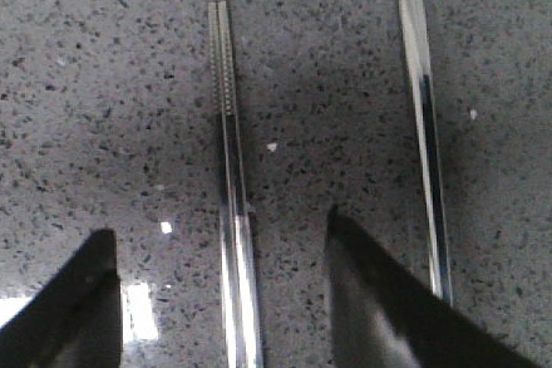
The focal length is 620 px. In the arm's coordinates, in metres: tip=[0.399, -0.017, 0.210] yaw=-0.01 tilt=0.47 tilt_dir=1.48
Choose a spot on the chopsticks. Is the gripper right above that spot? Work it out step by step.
Chopsticks: pixel (236, 227)
Where the gripper would land: (214, 222)
Offset right in the image ≈ 0.008 m
Offset up in the image ≈ -0.001 m
Image right, in the arm's axes = (cos(yaw), sin(yaw)) = (cos(-0.01), sin(-0.01)) = (1.000, -0.010)
Image up, in the arm's axes = (-sin(yaw), cos(yaw)) = (0.010, 1.000)
Move = offset right × image right + offset up × image up = 0.008 × (1.000, -0.010) + (-0.001) × (0.010, 1.000) = (0.008, -0.001) m
New position = tip + move = (0.399, -0.017) + (0.008, -0.001) = (0.407, -0.018) m
Distance to move = √(0.008² + (-0.001)²) = 0.008 m
Lined up (within 0.02 m)? 0.008 < 0.02, so yes
